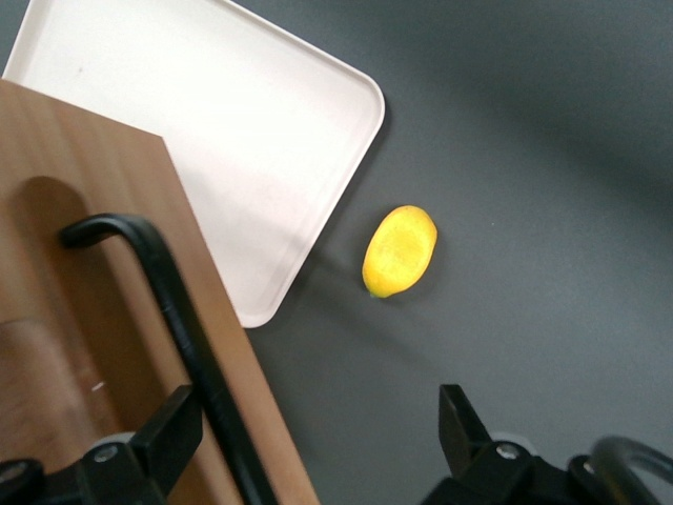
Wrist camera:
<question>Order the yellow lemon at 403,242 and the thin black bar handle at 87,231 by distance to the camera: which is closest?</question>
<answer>The nearer one is the thin black bar handle.</answer>
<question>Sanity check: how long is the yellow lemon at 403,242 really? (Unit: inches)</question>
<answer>3.4 in or so.</answer>
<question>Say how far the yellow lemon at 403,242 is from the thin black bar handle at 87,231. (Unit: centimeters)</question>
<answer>About 24.5 cm apart.</answer>
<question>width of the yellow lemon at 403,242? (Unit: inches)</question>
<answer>Approximately 2.0 in.</answer>
